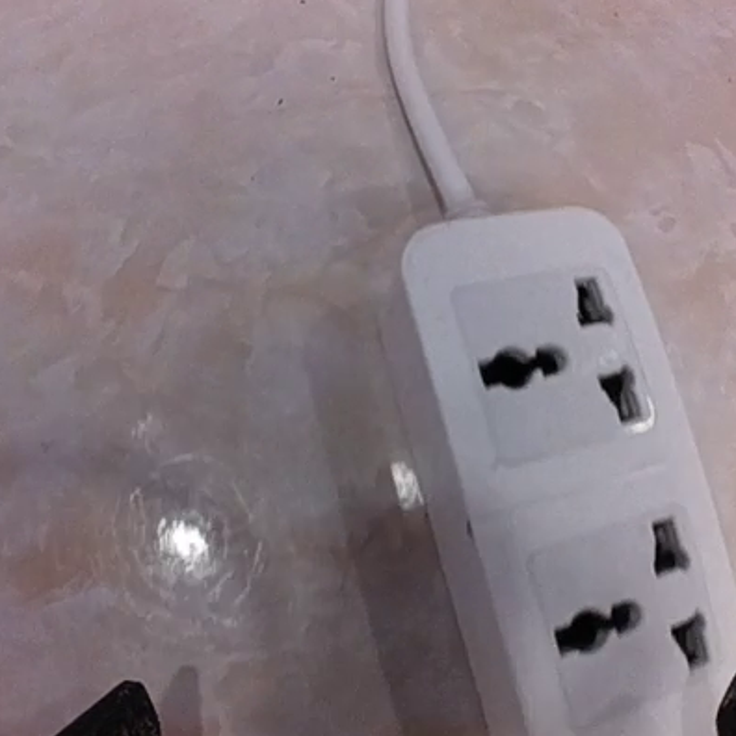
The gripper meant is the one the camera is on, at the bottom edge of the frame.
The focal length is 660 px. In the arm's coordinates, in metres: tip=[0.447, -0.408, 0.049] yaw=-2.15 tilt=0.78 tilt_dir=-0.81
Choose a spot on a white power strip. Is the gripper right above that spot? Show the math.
White power strip: pixel (558, 463)
Where the gripper would land: (399, 689)
Offset right in the image ≈ 0.024 m
Offset up in the image ≈ 0.042 m
Image right, in the arm's axes = (cos(yaw), sin(yaw)) = (cos(-2.15), sin(-2.15)) = (-0.547, -0.837)
Image up, in the arm's axes = (-sin(yaw), cos(yaw)) = (0.837, -0.547)
Move = offset right × image right + offset up × image up = 0.024 × (-0.547, -0.837) + 0.042 × (0.837, -0.547) = (0.022, -0.043) m
New position = tip + move = (0.447, -0.408) + (0.022, -0.043) = (0.469, -0.451) m
Distance to move = √(0.022² + (-0.043)²) = 0.048 m
Lined up (within 0.02 m)? 0.048 ≥ 0.02, so no
